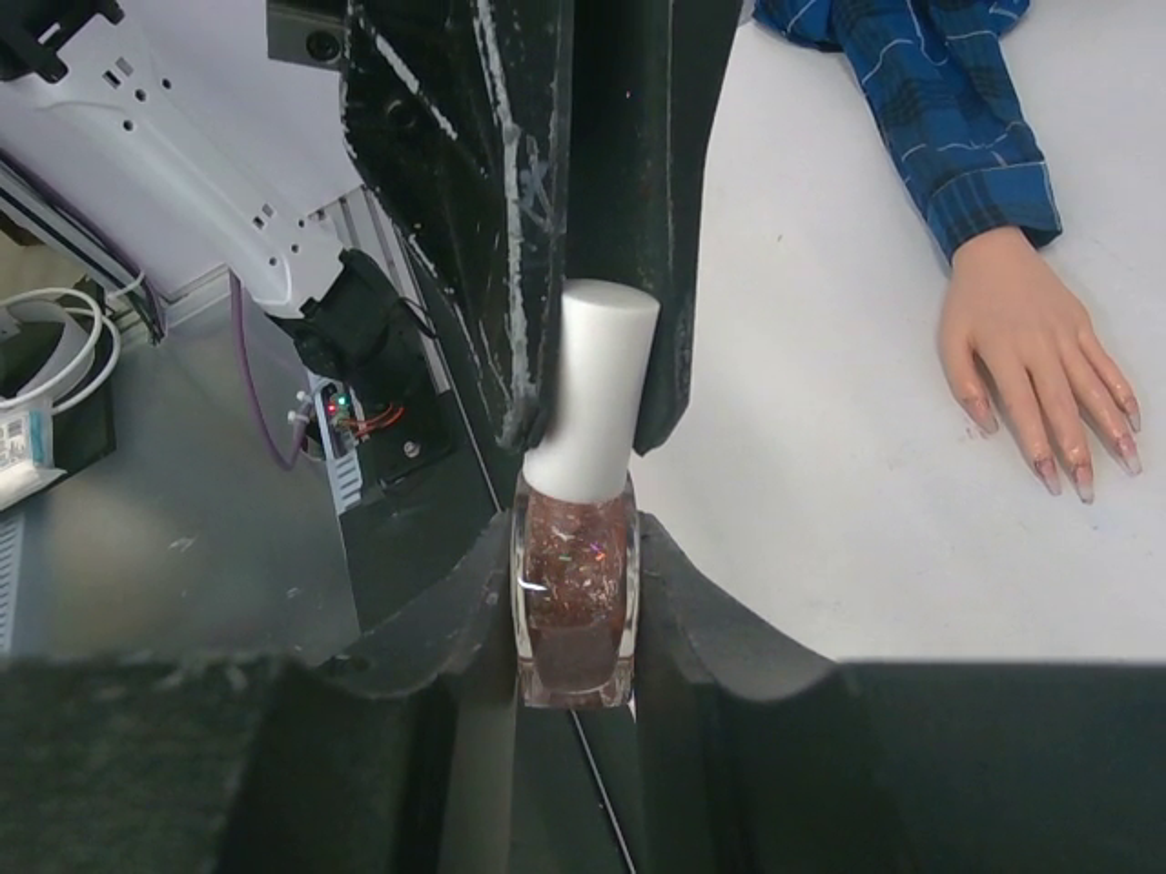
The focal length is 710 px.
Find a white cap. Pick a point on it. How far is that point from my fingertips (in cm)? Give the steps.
Where the fingertips would meet: at (579, 529), depth ≈ 14.9 cm
White cap: at (602, 383), depth ≈ 9.4 cm
Forward = object depth - fingertip depth = 9.4 - 14.9 = -5.5 cm
Right of the fingertips ≈ 0.4 cm
Down from the fingertips ≈ -2.6 cm
Total distance = sqrt(forward^2 + right^2 + down^2) = sqrt((-5.5)^2 + 0.4^2 + (-2.6)^2) = 6.1 cm
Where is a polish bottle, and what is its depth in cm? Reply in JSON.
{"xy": [580, 610], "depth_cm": 10.6}
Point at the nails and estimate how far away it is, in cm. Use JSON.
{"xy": [1050, 476], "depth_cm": 42.9}
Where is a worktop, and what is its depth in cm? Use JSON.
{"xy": [857, 275], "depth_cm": 55.3}
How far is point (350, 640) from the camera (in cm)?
53.0
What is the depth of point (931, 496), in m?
0.45
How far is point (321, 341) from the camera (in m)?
0.53
